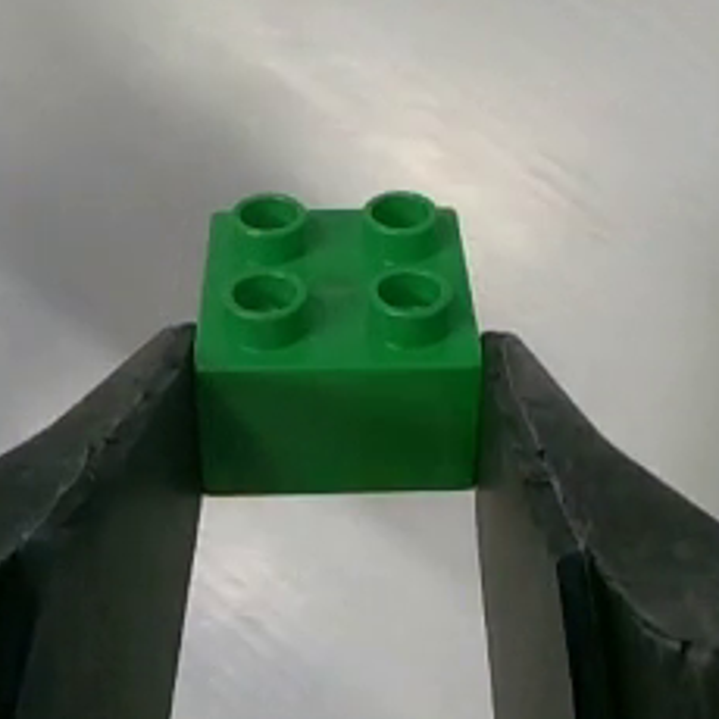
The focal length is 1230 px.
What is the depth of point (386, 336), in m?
0.141
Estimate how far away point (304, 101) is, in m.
0.354
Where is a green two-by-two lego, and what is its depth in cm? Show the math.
Location: (332, 342)
Endpoints: (195, 343), (479, 343)
Size in pixels = 479 - 195 = 284 px
Real size ≈ 3.3 cm
Distance = focal length · real size / size in pixels = 1230 · 3.3 / 284 = 14.3 cm
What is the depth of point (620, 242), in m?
0.330
